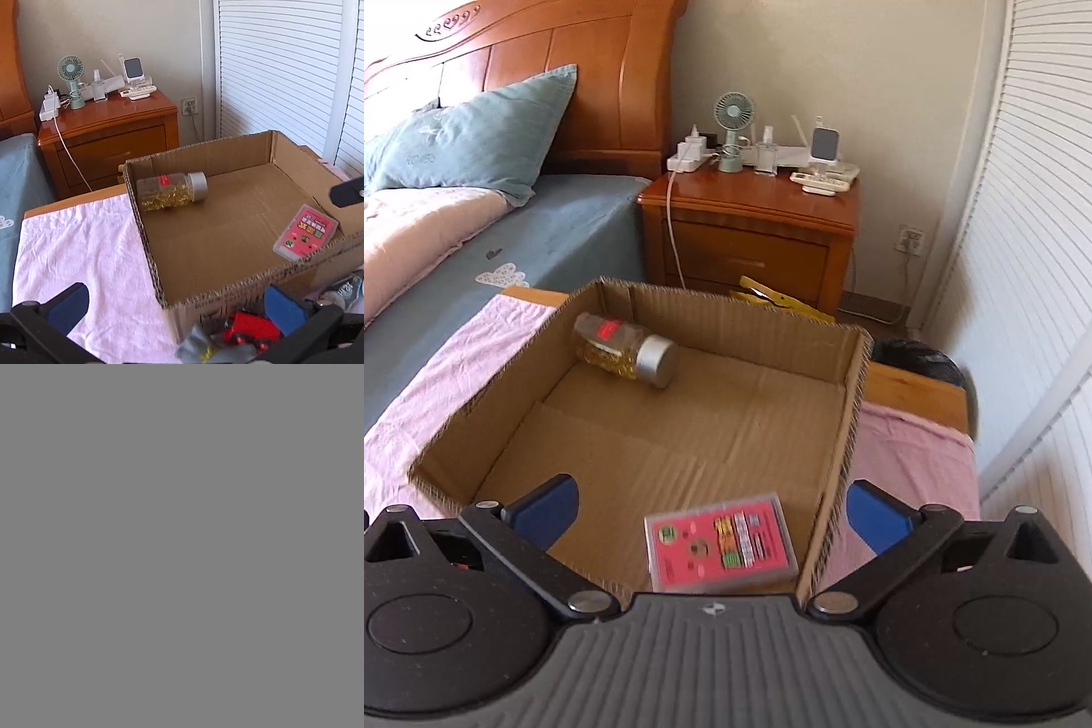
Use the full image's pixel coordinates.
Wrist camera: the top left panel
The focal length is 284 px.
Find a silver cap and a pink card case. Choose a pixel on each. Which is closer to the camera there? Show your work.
Silver cap: pixel (199, 186), depth ≈ 37.6 cm
Pink card case: pixel (306, 233), depth ≈ 32.1 cm
Compare the depths: 32.1 < 37.6
Closer to the camera: pink card case
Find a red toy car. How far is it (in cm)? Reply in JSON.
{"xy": [250, 331], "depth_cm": 22.1}
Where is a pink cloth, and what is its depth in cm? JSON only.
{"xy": [89, 253], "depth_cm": 36.3}
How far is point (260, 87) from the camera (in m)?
0.960
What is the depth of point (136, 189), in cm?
37.4
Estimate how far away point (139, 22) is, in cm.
100.0
